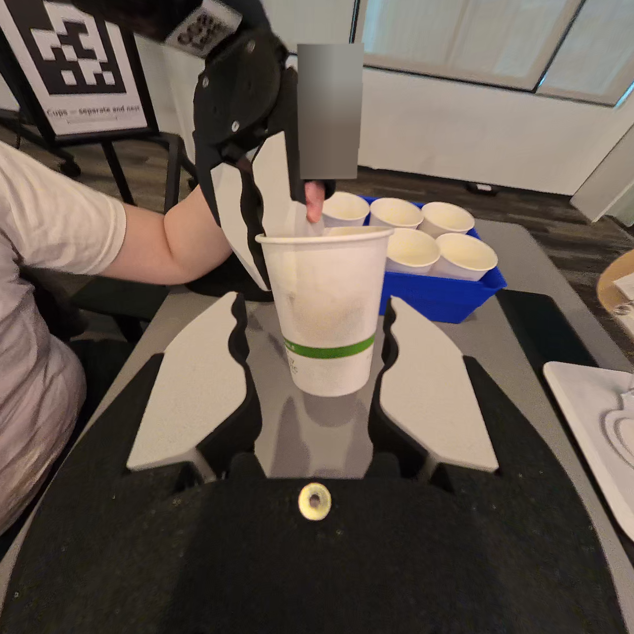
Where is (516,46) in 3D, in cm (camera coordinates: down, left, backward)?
(-205.0, -151.1, -201.7)

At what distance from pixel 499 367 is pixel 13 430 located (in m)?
0.64

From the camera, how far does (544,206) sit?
2.61 m

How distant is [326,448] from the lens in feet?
1.00

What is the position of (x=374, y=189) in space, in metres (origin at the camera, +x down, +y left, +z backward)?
(-1.175, -0.526, -2.443)

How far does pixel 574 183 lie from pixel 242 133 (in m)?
3.80

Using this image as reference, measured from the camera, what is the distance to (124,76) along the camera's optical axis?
614 mm

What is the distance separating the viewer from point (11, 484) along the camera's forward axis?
307 mm

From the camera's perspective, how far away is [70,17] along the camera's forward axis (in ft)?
1.69

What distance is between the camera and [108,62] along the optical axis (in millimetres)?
583

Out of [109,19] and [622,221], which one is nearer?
[109,19]

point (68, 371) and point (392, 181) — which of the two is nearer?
point (68, 371)

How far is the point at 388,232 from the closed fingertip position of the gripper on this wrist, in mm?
57

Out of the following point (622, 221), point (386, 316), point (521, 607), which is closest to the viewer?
point (521, 607)

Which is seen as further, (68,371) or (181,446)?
(68,371)

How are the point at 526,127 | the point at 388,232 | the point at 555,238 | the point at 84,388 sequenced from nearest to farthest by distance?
the point at 388,232, the point at 84,388, the point at 555,238, the point at 526,127

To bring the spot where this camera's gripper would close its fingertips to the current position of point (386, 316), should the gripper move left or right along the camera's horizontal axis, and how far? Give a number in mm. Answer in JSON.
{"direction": "right", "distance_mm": 31}

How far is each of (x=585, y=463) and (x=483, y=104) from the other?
2.96 metres

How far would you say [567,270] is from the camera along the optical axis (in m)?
1.91

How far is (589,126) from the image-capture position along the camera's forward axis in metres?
2.31

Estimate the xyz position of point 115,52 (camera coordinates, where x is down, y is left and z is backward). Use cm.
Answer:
(-58.0, 44.1, -58.2)

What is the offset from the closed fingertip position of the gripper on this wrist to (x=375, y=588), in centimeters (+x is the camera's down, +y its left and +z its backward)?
(5.0, -0.9, 10.3)

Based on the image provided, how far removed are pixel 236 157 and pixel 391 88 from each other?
2.78 meters

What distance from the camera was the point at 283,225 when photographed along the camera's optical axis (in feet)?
0.54

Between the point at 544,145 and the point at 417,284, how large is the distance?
3201 mm

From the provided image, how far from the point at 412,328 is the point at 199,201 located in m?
0.34

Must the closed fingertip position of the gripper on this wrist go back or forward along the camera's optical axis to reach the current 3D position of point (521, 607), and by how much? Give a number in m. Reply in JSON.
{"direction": "back", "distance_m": 0.105}
